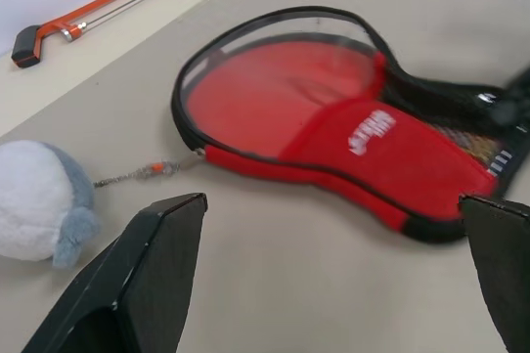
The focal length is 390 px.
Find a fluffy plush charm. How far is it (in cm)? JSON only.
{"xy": [42, 218], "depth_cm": 21.9}
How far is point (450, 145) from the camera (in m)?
0.230
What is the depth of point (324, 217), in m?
0.231
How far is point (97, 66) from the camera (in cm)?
41.9
